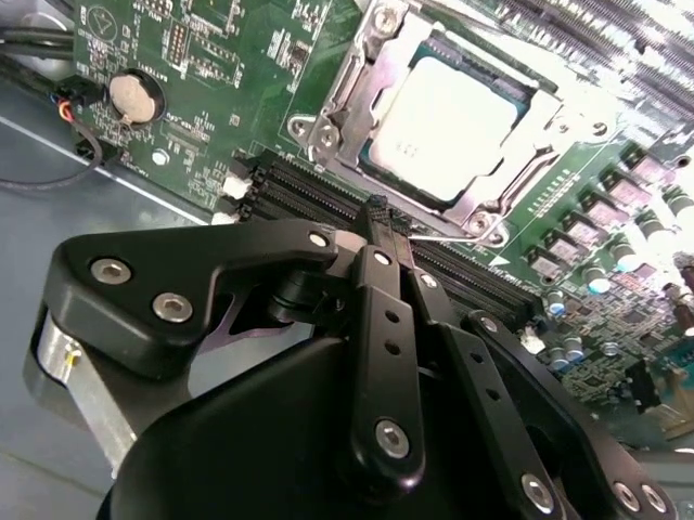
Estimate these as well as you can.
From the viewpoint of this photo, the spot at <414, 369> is 0.079 metres away.
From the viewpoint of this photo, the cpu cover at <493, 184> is 0.161 metres away.
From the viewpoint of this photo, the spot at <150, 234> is 0.084 metres away.
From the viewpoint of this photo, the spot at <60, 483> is 0.117 metres away.
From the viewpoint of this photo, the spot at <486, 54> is 0.137 metres away.
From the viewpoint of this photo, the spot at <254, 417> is 0.064 metres away.
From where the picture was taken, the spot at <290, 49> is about 0.154 metres away.
